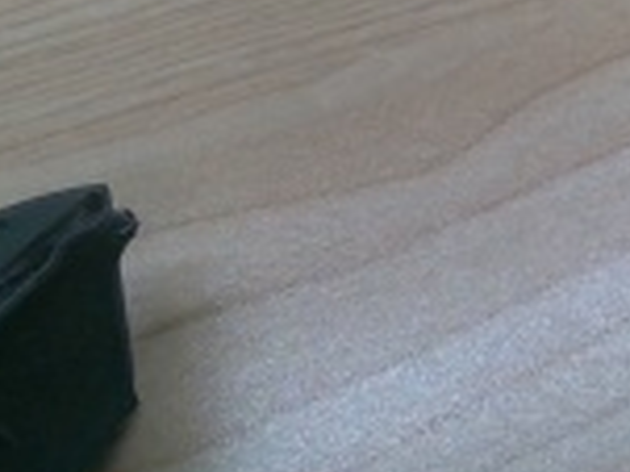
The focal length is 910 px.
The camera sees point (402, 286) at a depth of 10 cm.
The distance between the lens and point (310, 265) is 11 cm.
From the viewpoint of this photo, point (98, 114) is 12 cm away.
